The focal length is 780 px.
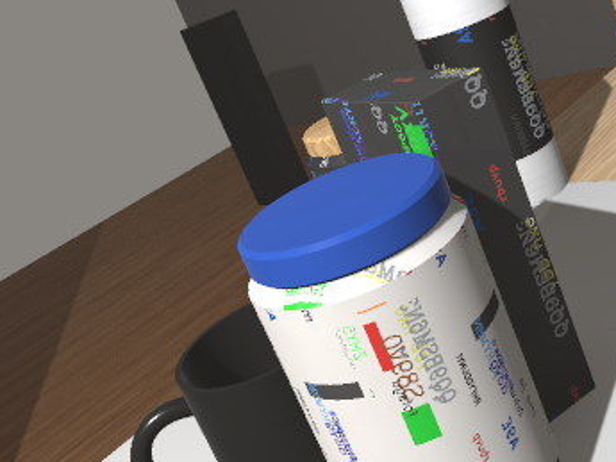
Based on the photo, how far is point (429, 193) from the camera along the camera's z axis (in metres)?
0.267

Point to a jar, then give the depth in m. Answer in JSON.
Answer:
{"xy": [409, 371], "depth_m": 0.268}

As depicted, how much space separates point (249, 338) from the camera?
421 mm

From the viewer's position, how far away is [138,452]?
1.229 feet

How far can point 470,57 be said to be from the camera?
0.555 m

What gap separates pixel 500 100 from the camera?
56.5 cm

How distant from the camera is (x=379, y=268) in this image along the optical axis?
260 millimetres

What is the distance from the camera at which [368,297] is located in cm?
25.8

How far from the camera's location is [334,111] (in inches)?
15.37

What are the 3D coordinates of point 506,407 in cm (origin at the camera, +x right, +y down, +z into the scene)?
(7.3, 6.3, 28.6)

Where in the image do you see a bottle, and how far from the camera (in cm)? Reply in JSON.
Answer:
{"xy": [465, 9], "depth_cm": 54.3}
